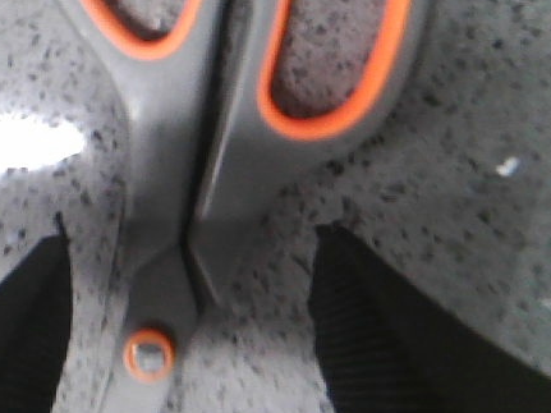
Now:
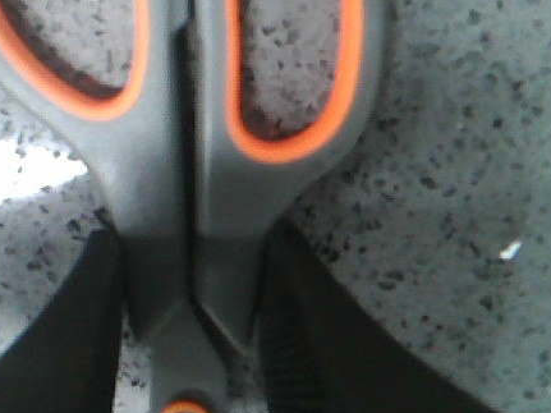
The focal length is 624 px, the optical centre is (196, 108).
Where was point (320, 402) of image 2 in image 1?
on the gripper
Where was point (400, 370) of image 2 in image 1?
on the gripper
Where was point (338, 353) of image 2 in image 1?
on the gripper
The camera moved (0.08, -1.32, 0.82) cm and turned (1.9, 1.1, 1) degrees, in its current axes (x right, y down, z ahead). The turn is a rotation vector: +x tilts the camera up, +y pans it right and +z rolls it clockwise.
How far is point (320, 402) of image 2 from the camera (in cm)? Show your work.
In image 1: it moves with the camera, so can't triangulate
Estimated depth ≈ 6.8 cm
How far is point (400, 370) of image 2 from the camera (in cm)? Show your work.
In image 1: it moves with the camera, so can't triangulate
Estimated depth ≈ 7.0 cm
